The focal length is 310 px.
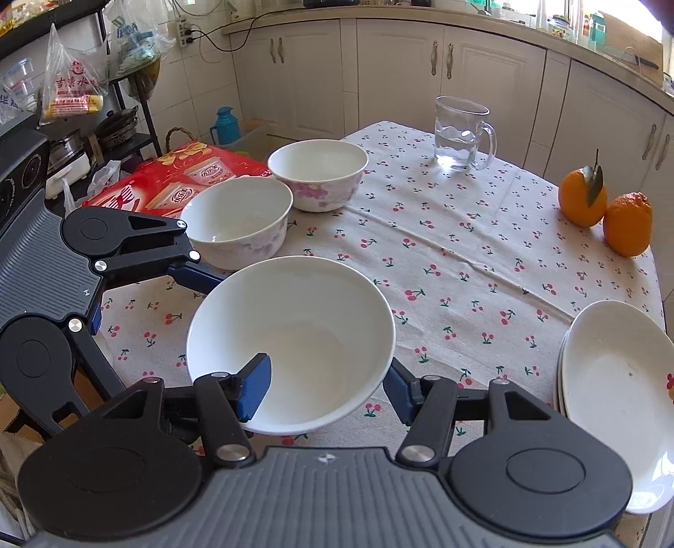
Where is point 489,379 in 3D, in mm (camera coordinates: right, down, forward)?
(123, 68, 207)

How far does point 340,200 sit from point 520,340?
0.736ft

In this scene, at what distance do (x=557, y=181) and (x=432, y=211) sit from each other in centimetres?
94.6

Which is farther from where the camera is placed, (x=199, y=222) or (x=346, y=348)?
(x=199, y=222)

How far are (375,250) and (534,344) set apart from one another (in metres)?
0.174

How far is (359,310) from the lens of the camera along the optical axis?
0.561 ft

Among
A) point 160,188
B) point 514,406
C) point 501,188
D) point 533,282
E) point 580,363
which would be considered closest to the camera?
point 514,406

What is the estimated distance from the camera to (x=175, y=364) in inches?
8.91

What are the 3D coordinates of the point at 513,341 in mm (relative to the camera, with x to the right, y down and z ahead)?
(157, 43, 227)

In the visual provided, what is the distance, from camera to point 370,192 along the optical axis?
372 millimetres

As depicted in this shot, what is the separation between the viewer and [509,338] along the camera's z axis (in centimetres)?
22.8

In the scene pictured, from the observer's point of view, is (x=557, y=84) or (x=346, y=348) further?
(x=557, y=84)

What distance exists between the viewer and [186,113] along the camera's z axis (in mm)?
1424

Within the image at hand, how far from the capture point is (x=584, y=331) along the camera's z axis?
194 mm

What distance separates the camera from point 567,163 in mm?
800

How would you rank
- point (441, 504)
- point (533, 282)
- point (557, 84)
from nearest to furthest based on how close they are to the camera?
point (441, 504) → point (533, 282) → point (557, 84)

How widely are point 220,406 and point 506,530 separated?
75 millimetres

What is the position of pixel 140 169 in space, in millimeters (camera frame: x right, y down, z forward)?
(-391, -253, 543)

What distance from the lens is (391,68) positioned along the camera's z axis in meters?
1.010

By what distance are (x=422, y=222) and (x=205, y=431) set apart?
0.318 metres

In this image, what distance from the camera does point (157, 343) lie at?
0.240 metres

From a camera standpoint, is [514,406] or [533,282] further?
[533,282]

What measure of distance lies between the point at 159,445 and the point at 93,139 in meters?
1.394
